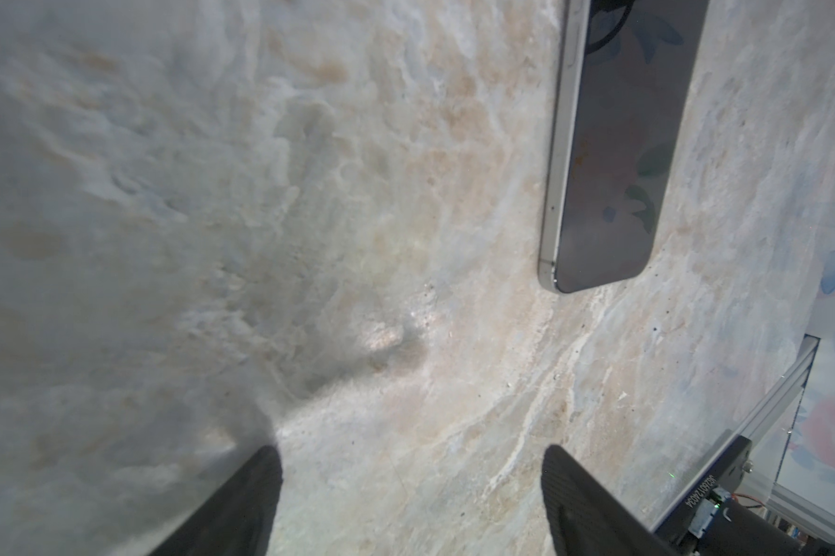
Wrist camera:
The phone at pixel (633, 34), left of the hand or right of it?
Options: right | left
right
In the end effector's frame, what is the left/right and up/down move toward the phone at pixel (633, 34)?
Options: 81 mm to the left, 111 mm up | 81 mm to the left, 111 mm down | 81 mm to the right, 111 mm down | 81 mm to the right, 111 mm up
81 mm to the right, 111 mm up
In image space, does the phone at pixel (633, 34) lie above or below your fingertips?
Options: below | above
above
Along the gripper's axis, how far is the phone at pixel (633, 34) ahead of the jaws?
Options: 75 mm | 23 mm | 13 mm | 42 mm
75 mm
